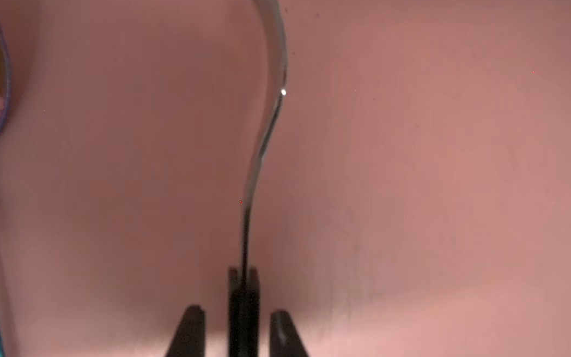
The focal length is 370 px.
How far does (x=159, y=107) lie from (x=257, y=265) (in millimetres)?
53

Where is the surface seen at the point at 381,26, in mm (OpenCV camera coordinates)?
(28, -43, 108)

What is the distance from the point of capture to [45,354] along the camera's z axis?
4.33 inches

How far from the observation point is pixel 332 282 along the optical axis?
120 millimetres

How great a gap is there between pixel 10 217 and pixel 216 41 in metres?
0.077

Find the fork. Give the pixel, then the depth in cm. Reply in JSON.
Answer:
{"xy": [274, 19], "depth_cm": 10.3}

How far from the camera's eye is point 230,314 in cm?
11.5

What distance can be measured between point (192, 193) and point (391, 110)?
0.064 metres

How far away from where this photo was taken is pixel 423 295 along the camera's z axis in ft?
0.410

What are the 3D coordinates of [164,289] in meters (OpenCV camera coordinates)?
(-0.037, 0.030, 0.113)

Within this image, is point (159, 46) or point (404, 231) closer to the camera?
point (159, 46)

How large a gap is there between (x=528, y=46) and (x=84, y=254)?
14.6 cm

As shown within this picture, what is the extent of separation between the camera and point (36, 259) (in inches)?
4.12

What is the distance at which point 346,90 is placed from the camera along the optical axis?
11.0 cm

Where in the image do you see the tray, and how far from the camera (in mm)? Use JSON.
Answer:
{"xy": [517, 135], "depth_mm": 120}

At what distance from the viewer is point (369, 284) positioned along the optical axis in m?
0.122

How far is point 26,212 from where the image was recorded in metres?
0.102

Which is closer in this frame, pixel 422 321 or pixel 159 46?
pixel 159 46
